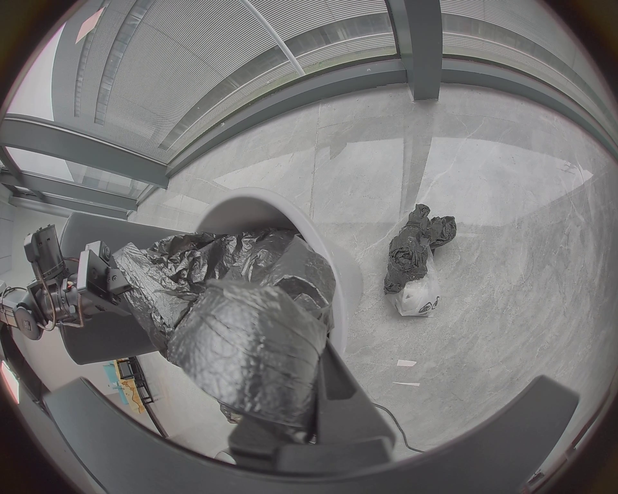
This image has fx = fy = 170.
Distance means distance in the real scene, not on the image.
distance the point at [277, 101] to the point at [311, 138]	21.3cm.
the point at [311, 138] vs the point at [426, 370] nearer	The point at [426, 370].
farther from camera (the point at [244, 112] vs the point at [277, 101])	The point at [244, 112].
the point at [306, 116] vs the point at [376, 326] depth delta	14.0cm.
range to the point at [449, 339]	22.8cm.
